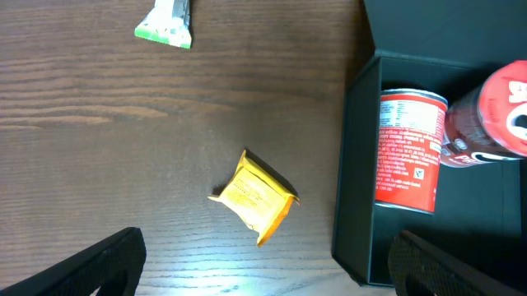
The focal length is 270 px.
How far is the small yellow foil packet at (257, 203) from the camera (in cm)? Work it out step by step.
Actual span ≈ 6.2 cm
Edges: (231, 180), (279, 223)
Apparent span = √((279 - 231)² + (223 - 180)²) = 64 px
Depth = focal length × actual span / apparent span = 270 × 6.2 / 64 = 26.2 cm
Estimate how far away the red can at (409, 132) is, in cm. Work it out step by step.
Actual span ≈ 10.0 cm
Edges: (400, 207), (415, 90)
Apparent span = √((415 - 400)² + (207 - 90)²) = 118 px
Depth = focal length × actual span / apparent span = 270 × 10.0 / 118 = 22.9 cm
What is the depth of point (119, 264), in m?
0.08
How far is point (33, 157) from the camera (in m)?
0.28
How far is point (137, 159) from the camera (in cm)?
28.2
